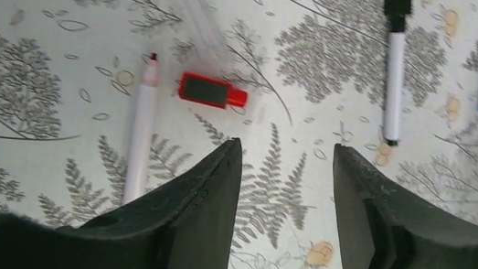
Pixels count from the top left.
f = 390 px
Operator: Teleop check — nudging the hand 0.08 m forward, would it still be short of the loose red cap at <213, 91>?
Robot: no
Operator: How far off is the black-capped pen at <396, 57> from the hand's fingertips?
Robot: roughly 0.119 m
Operator: Sideways distance, fingertips to the loose red cap at <213, 91>?
Robot: 0.036 m left
